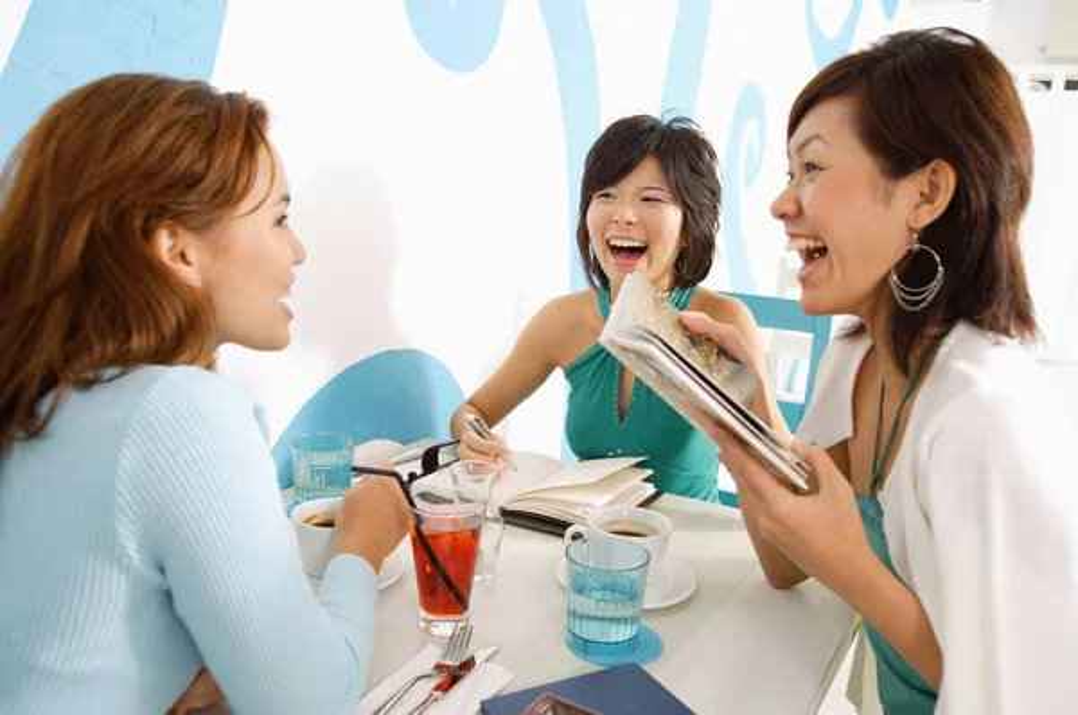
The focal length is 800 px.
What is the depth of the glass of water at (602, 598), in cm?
82.6
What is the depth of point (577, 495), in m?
1.181
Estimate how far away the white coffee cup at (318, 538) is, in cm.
93.5
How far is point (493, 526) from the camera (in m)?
1.079
